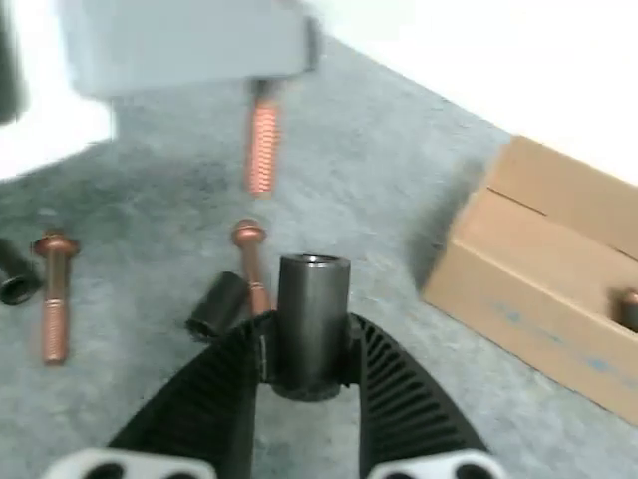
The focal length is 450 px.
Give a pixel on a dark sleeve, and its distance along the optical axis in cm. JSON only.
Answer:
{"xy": [311, 300], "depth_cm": 11.5}

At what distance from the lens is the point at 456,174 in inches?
14.68

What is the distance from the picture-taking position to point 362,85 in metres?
0.455

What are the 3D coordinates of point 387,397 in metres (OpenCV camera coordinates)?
(0.012, 0.033, 0.094)

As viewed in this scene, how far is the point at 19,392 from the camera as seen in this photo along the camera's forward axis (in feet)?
0.607

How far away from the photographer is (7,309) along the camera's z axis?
0.687 feet

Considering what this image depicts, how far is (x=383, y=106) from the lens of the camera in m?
0.432

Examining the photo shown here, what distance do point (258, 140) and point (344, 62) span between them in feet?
1.299

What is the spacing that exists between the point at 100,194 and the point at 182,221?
5.3 cm

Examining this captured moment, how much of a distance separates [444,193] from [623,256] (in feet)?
0.457

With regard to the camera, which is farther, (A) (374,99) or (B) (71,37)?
(A) (374,99)

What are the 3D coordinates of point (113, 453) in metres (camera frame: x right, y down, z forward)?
(-0.034, 0.034, 0.071)

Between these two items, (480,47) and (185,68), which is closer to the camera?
(185,68)

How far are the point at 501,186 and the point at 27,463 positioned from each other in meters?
0.338

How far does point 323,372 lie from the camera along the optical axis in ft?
0.378

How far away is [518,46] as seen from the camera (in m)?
0.415

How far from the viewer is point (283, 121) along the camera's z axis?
1.229 ft

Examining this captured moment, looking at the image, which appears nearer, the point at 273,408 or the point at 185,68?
the point at 185,68
